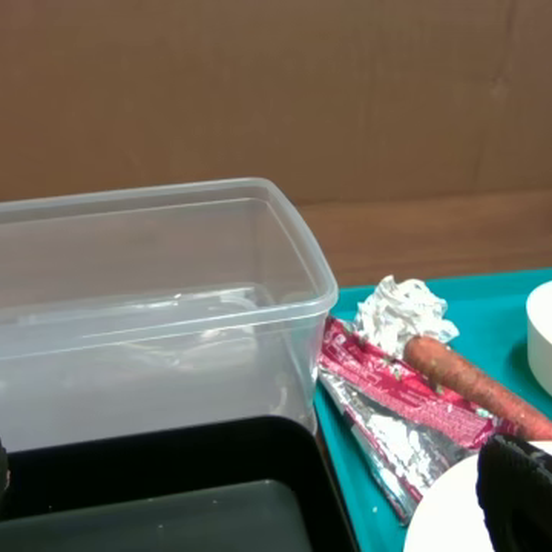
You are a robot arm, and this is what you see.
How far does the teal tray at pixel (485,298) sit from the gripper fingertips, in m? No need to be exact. about 0.39 m
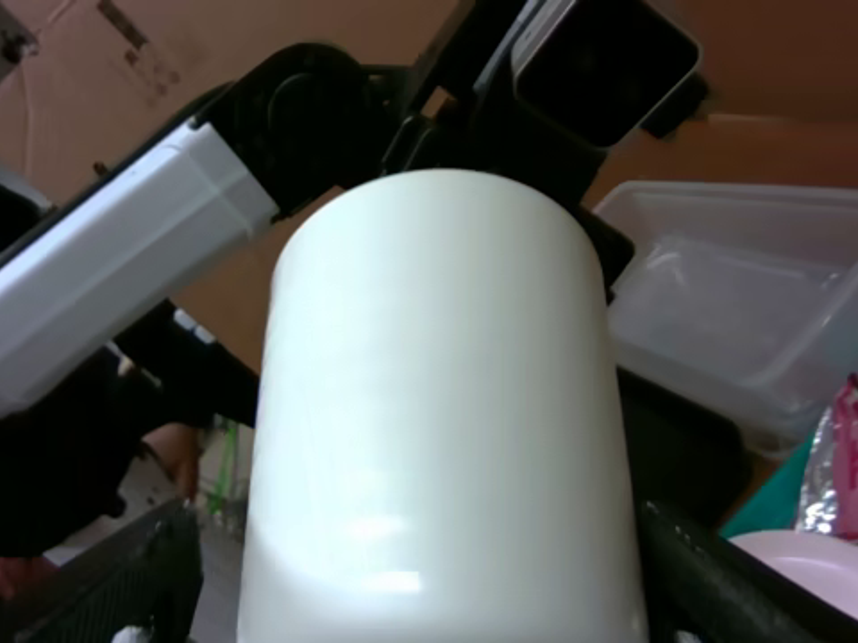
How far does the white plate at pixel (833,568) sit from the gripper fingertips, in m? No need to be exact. about 0.40 m
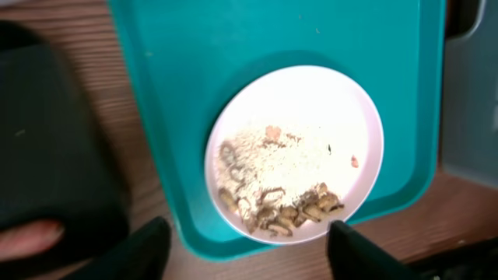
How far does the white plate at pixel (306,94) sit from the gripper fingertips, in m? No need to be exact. about 0.18 m
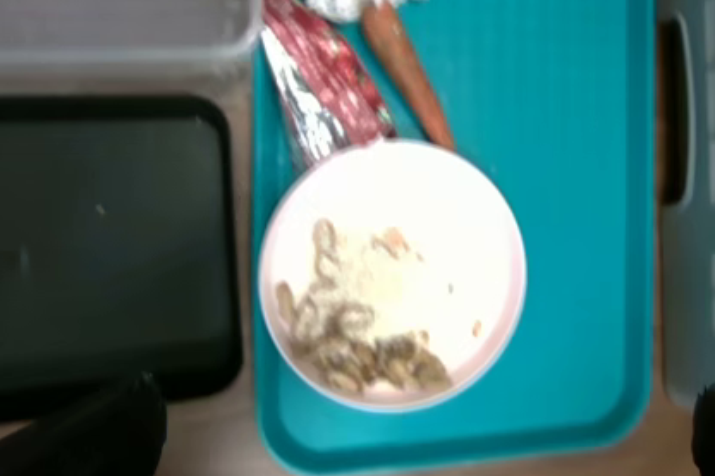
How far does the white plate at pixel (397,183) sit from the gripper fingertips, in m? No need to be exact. about 0.31 m
